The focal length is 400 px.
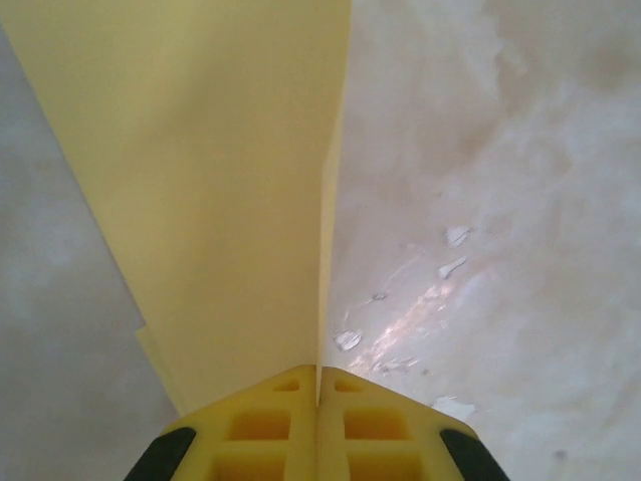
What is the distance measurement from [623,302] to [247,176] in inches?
5.39

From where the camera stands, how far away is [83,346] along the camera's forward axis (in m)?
0.103

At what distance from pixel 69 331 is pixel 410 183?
0.105m

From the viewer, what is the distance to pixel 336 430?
0.064 metres

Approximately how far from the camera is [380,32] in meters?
0.121

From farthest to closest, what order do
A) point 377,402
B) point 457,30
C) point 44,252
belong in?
point 457,30 > point 44,252 > point 377,402

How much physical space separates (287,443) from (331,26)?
0.362 feet

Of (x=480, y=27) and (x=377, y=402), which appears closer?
(x=377, y=402)

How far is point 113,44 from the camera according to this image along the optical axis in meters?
0.104

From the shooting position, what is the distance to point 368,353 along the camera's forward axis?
120 mm

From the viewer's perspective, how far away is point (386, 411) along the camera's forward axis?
0.071 metres

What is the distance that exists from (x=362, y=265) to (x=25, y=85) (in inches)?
4.03

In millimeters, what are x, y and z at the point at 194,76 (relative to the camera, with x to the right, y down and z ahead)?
(-35, -45, 108)

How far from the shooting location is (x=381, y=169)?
121 mm

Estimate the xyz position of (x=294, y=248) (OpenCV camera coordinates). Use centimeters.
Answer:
(-0.7, 0.2, 11.5)

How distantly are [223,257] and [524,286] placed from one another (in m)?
0.098

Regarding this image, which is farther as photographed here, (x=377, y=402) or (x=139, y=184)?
(x=139, y=184)

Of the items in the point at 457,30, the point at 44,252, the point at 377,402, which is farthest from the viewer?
the point at 457,30

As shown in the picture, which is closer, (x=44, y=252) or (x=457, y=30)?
(x=44, y=252)

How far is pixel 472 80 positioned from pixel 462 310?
7.4cm

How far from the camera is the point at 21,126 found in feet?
0.327

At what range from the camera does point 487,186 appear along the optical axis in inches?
5.06

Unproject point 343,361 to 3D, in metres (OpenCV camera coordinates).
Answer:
(0.007, 0.036, 0.118)
